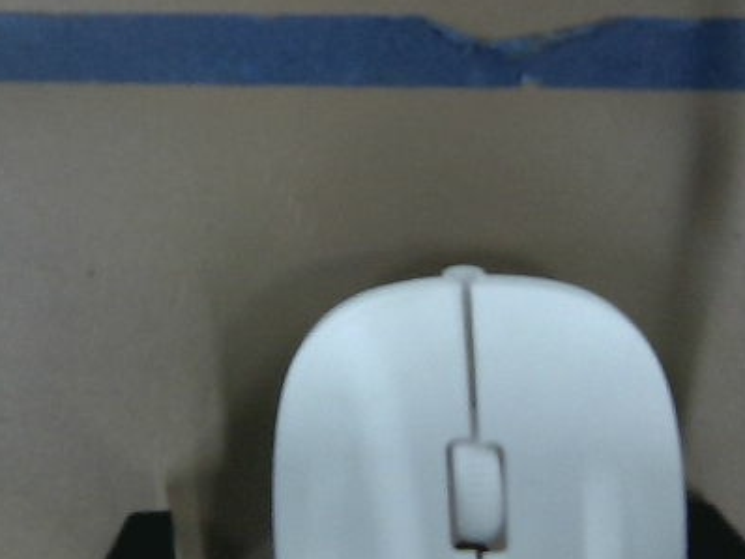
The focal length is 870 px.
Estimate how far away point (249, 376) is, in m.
0.139
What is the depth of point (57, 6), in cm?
12.4
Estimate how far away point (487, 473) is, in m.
0.118
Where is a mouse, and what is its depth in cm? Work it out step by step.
Location: (480, 479)
Endpoints: (274, 466), (680, 466)
Apparent span = 680 - 274 = 406 px
True span ~ 5.6 cm
Depth = focal length * true span / apparent span = 870 * 5.6 / 406 = 12.0 cm
